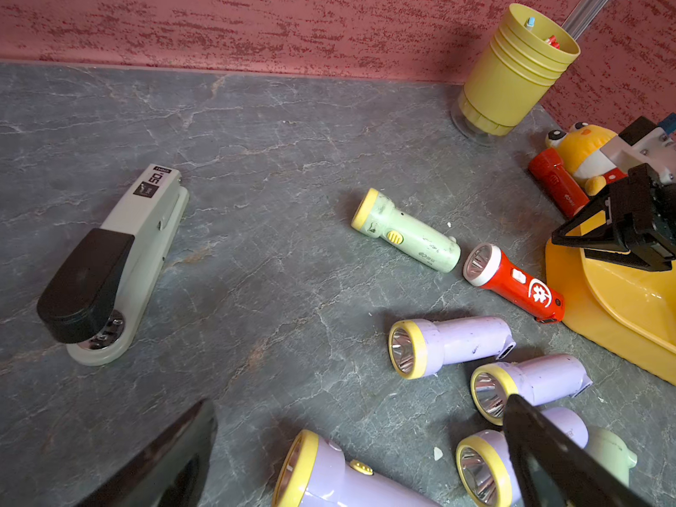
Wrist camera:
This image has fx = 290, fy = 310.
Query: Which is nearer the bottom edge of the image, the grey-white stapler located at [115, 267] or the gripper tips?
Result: the gripper tips
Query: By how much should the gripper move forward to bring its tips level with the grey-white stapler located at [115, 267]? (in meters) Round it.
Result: 0.10
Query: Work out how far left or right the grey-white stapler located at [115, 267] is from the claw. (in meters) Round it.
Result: left: 0.16
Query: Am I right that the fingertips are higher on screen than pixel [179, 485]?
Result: yes
